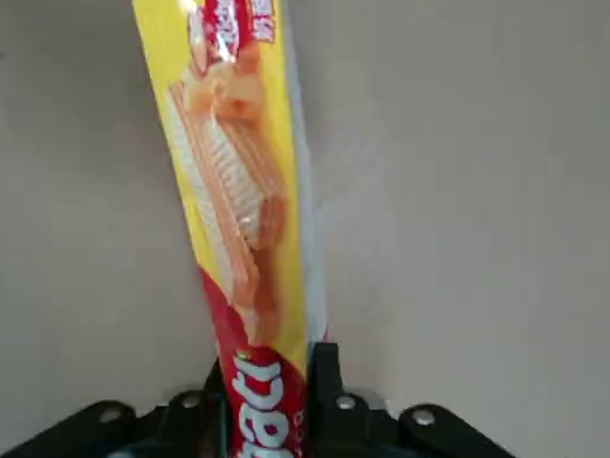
If you measured straight from the point at 57,343 to the point at 478,299 with a ruler, what would you get?
A. 5.4 cm B. 2.6 cm C. 11.2 cm D. 23.0 cm
D
How far off is the point at 405,326 from whoever took this picture?
A. 25.7 cm B. 18.1 cm
A
Let me know the depth of the point at 450,83.
A. 20.0 cm B. 10.7 cm
A
i need the depth for the point at 466,36
A. 32.7 cm B. 19.1 cm C. 55.7 cm
B
Work out how far the point at 101,108 is from the camera's viewpoint.
A. 38.2 cm B. 19.2 cm C. 9.6 cm D. 4.8 cm
B
